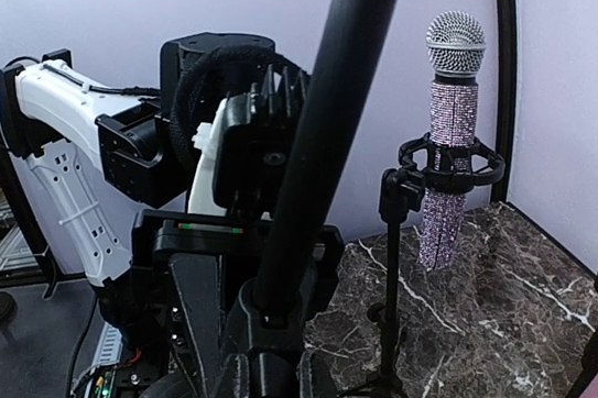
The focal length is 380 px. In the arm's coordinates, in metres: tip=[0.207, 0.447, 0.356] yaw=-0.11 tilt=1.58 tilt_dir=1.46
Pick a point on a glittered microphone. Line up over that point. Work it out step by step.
Glittered microphone: pixel (455, 34)
Spot straight below the gripper: (274, 370)
Error right in the image ≈ 0.149 m
Error up in the image ≈ 0.212 m
Image right, in the arm's axes = (cos(yaw), sin(yaw)) = (cos(-0.11), sin(-0.11)) = (0.994, -0.110)
Image up, in the arm's axes = (-sin(yaw), cos(yaw)) = (0.110, 0.994)
Move = error right × image right + error up × image up = 0.149 × (0.994, -0.110) + 0.212 × (0.110, 0.994) = (0.171, 0.194) m
New position = tip + move = (0.207, 0.447) + (0.171, 0.194) = (0.378, 0.641) m
Distance to move = √(0.171² + 0.194²) = 0.259 m
Lined up before moving (within 0.02 m)? 0.259 ≥ 0.02, so no
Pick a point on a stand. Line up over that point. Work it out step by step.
Stand: pixel (404, 184)
Spot straight below the gripper: (274, 370)
Error right in the image ≈ 0.090 m
Error up in the image ≈ 0.172 m
Image right, in the arm's axes = (cos(yaw), sin(yaw)) = (cos(-0.11), sin(-0.11)) = (0.994, -0.110)
Image up, in the arm's axes = (-sin(yaw), cos(yaw)) = (0.110, 0.994)
Move = error right × image right + error up × image up = 0.090 × (0.994, -0.110) + 0.172 × (0.110, 0.994) = (0.108, 0.161) m
New position = tip + move = (0.207, 0.447) + (0.108, 0.161) = (0.315, 0.608) m
Distance to move = √(0.108² + 0.161²) = 0.194 m
Lined up before moving (within 0.02 m)? 0.194 ≥ 0.02, so no
